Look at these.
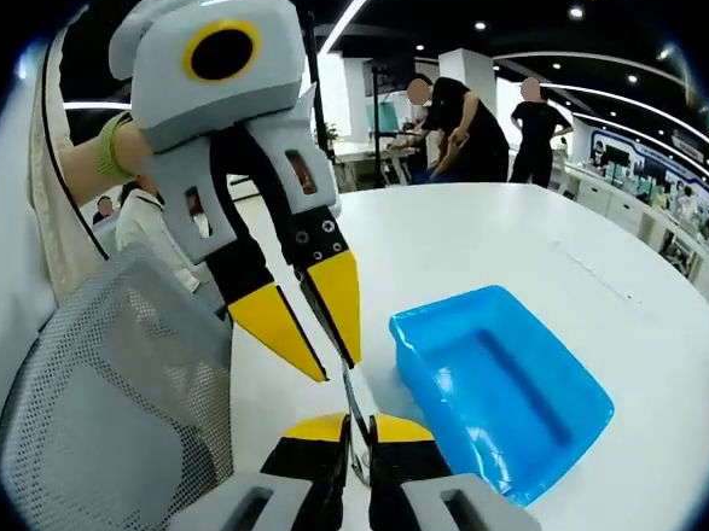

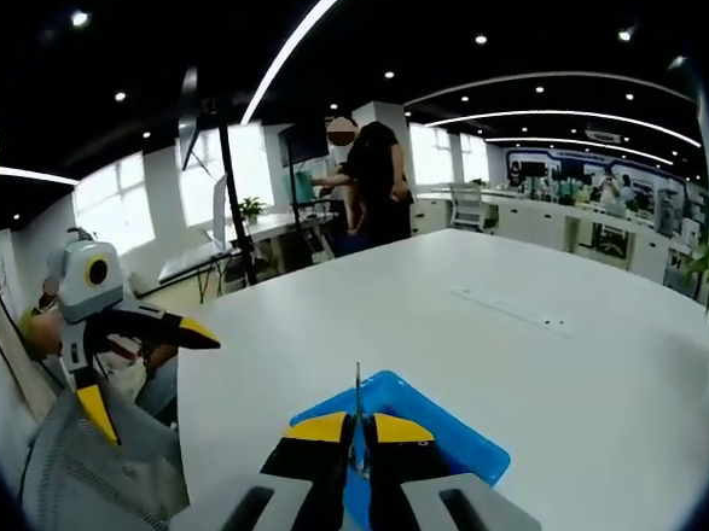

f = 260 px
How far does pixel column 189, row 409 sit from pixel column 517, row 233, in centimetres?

274.4 cm.

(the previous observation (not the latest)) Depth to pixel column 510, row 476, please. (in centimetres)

10.5 cm.

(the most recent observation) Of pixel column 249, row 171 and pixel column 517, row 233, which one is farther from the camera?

Pixel column 249, row 171.

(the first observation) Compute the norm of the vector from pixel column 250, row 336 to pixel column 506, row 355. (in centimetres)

26.4 cm.

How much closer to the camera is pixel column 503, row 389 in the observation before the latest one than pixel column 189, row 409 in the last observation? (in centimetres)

9.4 cm.

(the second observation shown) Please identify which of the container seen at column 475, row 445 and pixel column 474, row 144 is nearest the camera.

The container seen at column 475, row 445.

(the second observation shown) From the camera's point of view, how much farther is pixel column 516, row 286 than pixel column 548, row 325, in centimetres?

16.2 cm.

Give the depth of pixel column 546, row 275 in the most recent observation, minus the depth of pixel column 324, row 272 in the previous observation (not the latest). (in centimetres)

45.0 cm.

